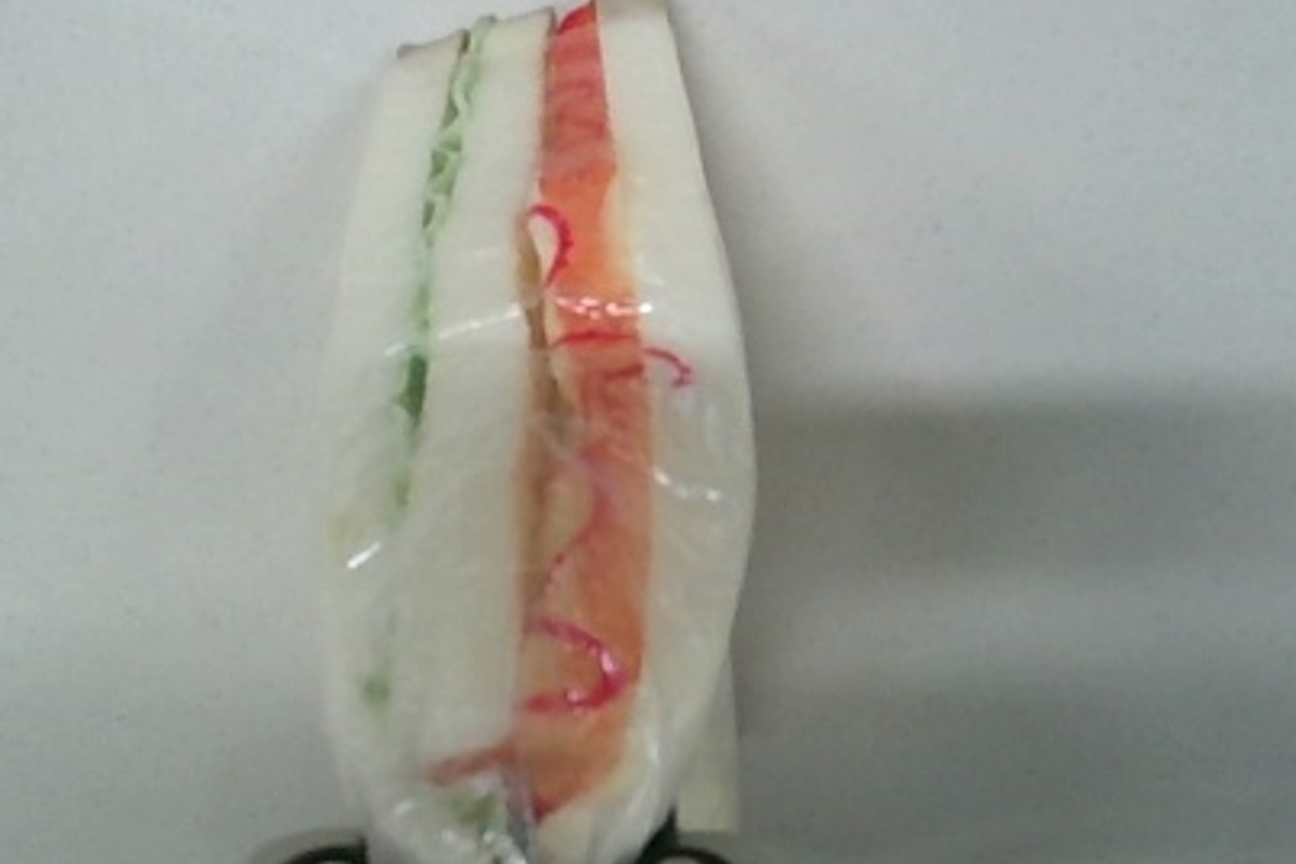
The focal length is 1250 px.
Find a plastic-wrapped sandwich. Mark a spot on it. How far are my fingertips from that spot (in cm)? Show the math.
Where the fingertips would meet: pixel (544, 775), depth ≈ 16.3 cm
Plastic-wrapped sandwich: pixel (533, 388), depth ≈ 13.5 cm
Forward = object depth - fingertip depth = 13.5 - 16.3 = -2.8 cm
Right of the fingertips ≈ 0.1 cm
Down from the fingertips ≈ -5.1 cm
Distance = √(forward² + right² + down²) = √((-2.8)² + 0.1² + (-5.1)²) = 5.8 cm
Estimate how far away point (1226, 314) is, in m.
0.21
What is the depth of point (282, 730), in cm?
23.4
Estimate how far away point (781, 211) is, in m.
0.21
